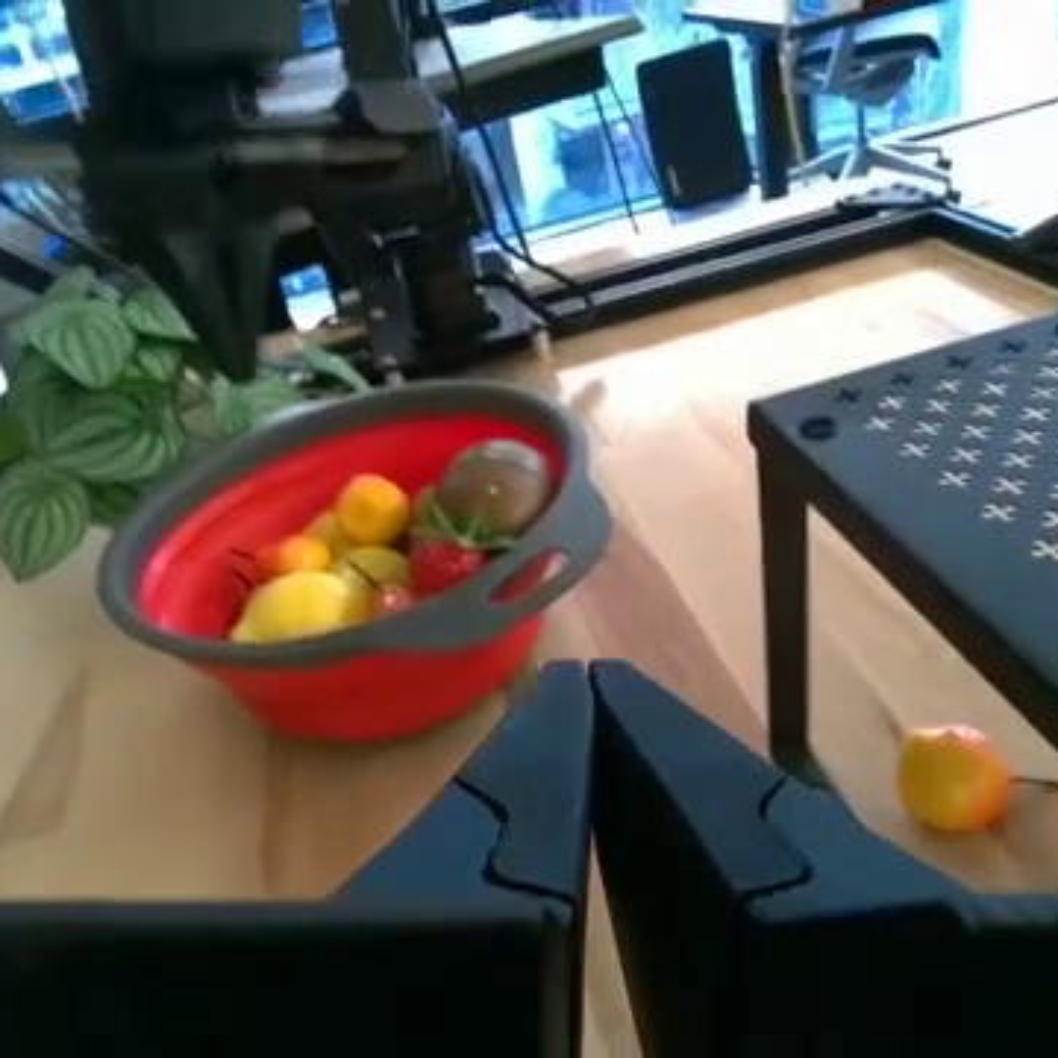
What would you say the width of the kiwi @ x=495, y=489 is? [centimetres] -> I'd say 4 centimetres.
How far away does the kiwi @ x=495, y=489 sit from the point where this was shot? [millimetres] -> About 361 millimetres.
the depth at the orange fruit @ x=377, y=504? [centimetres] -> Estimated at 42 centimetres.
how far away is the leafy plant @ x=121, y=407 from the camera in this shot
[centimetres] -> The leafy plant @ x=121, y=407 sits about 50 centimetres away.
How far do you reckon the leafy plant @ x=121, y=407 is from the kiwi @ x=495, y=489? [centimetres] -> About 25 centimetres, straight-line.
